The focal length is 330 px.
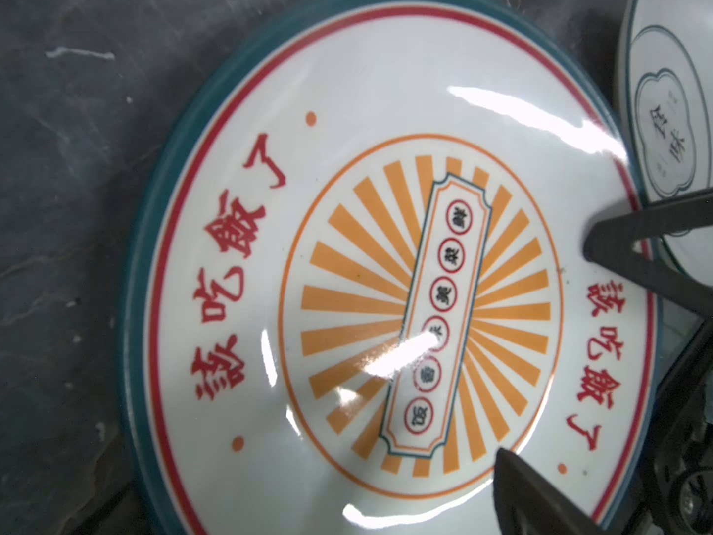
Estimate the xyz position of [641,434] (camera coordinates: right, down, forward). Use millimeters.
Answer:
(130, 72, 158)

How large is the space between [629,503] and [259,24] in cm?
30.2

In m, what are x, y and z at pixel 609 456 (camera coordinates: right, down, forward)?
(0.112, 0.078, 0.151)

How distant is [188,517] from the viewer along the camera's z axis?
75 millimetres

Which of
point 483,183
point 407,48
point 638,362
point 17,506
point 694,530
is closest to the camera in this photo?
point 17,506

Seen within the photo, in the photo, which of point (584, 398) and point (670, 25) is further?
point (670, 25)

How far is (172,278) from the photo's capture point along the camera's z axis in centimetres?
7.5

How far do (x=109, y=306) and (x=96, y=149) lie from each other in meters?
0.04

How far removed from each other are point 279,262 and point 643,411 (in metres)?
0.18

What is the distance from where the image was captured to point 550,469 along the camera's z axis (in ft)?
0.46

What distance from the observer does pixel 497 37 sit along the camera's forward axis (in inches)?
4.69

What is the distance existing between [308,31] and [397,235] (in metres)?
0.06

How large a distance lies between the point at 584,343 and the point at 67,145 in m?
0.20

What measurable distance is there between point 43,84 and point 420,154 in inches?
4.34

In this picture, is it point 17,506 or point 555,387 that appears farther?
point 555,387

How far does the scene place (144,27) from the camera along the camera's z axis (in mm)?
95

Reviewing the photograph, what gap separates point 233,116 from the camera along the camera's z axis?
0.08m

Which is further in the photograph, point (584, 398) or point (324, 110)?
point (584, 398)

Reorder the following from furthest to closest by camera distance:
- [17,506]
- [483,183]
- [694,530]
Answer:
[694,530], [483,183], [17,506]

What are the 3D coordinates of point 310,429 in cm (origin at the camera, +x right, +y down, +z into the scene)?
(-1.4, 4.7, 10.1)

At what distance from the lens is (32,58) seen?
0.270 feet

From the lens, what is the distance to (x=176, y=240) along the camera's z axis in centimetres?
7.6

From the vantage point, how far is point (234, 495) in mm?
83
